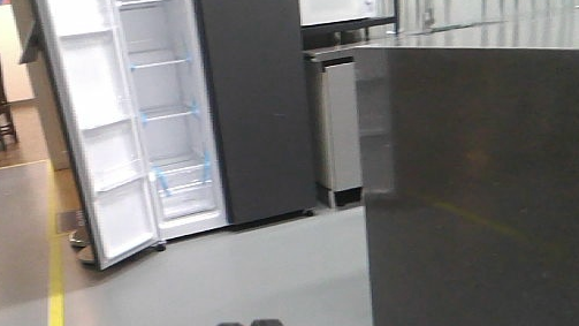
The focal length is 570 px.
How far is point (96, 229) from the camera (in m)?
2.452
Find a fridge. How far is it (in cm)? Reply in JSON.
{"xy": [149, 29], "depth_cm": 298.7}
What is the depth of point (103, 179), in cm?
245.4
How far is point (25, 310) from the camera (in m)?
2.364
